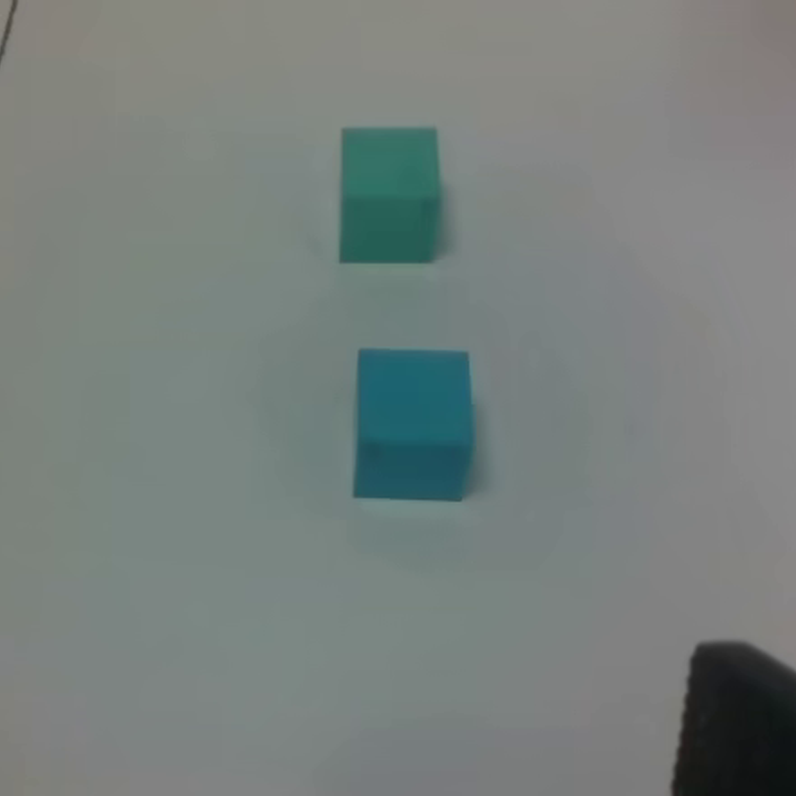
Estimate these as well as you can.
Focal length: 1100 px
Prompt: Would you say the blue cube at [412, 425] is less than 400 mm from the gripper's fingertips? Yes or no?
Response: Yes

